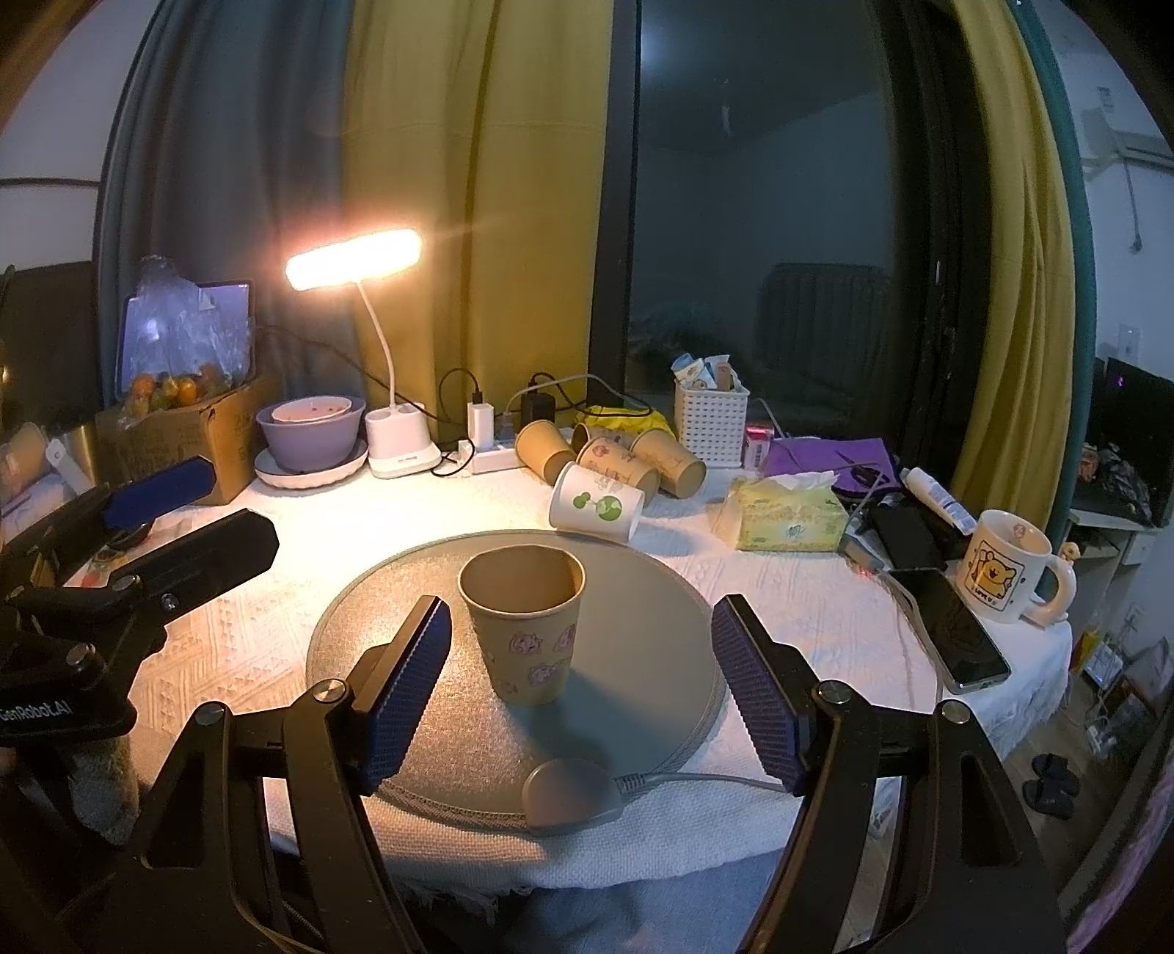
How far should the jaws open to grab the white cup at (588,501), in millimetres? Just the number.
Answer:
58
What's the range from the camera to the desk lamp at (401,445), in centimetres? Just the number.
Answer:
60.9
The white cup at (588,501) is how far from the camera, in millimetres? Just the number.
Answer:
437
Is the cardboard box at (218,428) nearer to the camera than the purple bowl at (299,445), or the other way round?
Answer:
cardboard box
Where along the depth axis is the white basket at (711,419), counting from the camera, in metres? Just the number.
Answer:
0.618
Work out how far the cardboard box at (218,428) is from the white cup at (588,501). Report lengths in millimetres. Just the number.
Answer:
463
